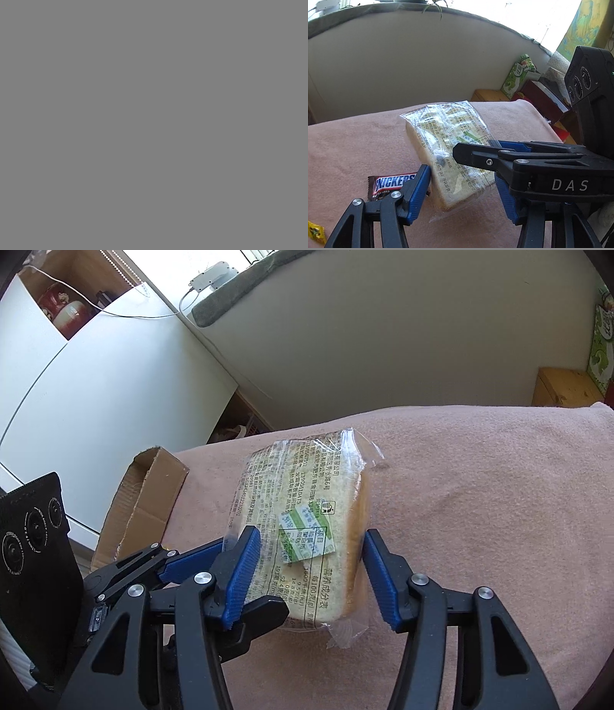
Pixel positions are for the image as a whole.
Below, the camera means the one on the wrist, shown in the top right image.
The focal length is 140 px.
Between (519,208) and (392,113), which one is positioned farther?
(392,113)

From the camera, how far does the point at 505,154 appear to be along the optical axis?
0.082 m

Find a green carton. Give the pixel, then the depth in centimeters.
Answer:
(520, 74), 79.9 centimeters

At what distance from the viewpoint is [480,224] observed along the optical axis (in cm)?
14.3

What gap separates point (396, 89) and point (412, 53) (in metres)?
0.184

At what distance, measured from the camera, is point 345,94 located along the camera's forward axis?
45.9 cm

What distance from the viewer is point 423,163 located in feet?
0.389

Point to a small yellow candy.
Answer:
[314, 228]

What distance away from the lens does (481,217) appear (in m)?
0.151

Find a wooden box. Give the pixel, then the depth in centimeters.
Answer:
(488, 94), 87.0 centimeters

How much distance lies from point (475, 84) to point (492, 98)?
0.139 meters

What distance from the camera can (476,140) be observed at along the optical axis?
0.142 metres

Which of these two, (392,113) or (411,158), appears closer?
(411,158)

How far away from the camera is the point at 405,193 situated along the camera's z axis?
0.076m

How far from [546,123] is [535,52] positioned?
0.744m

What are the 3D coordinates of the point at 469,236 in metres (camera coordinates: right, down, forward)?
(0.010, 0.136, 0.130)

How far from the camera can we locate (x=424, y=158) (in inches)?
4.59

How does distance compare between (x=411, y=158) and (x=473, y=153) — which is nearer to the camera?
(x=473, y=153)

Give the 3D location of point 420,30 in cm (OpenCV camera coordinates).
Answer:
(-16.2, -37.6, 44.9)

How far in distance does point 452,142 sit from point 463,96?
74.2cm
